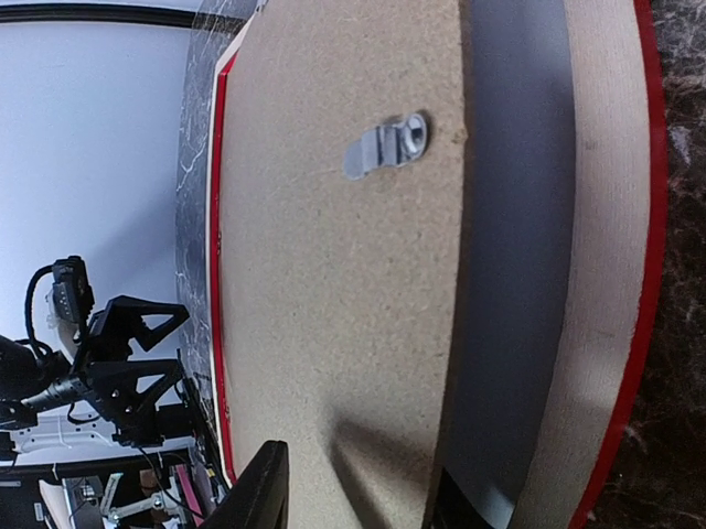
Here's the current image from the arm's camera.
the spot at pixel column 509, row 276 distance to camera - 0.099 metres
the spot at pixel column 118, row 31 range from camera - 0.574 metres
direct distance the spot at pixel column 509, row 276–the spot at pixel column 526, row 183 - 0.026 metres
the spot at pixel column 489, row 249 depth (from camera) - 0.103 metres
